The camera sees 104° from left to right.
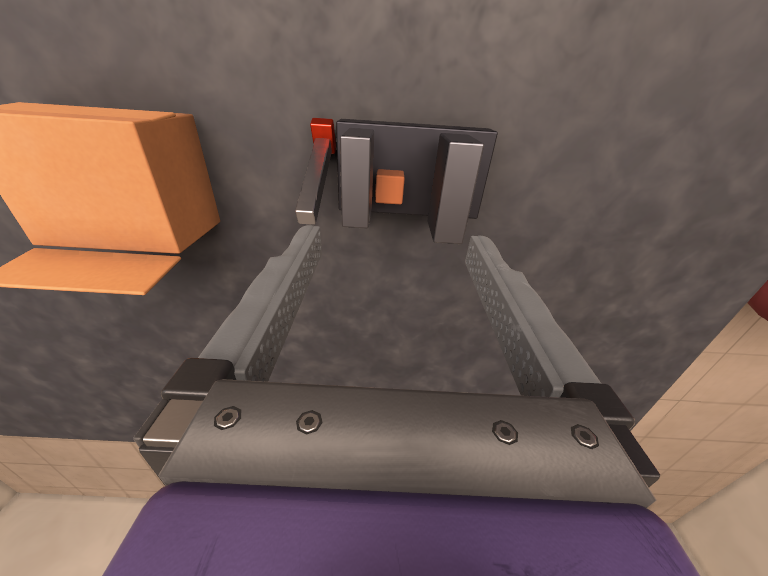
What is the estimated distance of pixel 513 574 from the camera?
1.54 inches

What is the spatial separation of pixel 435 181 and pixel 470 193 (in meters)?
0.045

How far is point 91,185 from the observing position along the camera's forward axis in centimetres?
27.1

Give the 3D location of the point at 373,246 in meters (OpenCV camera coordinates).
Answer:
(-0.014, -0.055, 0.398)

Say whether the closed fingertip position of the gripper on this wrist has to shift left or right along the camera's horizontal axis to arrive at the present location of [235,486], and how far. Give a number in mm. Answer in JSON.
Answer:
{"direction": "left", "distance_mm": 29}

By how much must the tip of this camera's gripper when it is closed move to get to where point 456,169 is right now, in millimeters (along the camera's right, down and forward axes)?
(53, -72, 75)

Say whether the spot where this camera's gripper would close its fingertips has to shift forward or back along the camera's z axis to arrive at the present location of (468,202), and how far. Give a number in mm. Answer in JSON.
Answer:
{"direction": "forward", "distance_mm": 90}

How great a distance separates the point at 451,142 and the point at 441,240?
82 millimetres

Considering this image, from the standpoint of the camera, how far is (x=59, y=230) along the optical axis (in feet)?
0.971

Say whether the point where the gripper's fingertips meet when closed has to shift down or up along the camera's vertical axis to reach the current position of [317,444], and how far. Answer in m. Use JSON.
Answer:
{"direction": "down", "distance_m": 0.052}

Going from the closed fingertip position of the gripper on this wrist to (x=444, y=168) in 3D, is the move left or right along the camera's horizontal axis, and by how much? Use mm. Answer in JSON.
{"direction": "right", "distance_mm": 43}

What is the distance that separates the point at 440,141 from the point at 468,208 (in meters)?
0.067

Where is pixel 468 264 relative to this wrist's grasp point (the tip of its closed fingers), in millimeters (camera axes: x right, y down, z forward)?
(40, 11, -5)

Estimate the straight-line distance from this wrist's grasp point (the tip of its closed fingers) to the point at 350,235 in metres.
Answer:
0.233

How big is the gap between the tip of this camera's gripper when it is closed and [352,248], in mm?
240

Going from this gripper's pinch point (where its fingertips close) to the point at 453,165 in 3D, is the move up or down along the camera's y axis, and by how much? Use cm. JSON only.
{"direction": "up", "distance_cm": 7.4}

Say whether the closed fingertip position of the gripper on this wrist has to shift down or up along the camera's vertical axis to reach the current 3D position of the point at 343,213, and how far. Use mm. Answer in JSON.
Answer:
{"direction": "up", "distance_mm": 46}

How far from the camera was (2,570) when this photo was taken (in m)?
2.279

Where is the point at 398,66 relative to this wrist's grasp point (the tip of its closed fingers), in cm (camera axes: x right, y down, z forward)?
(0.8, -19.1, 12.4)

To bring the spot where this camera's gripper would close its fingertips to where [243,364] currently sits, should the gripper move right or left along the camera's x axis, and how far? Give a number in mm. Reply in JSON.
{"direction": "left", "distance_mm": 44}
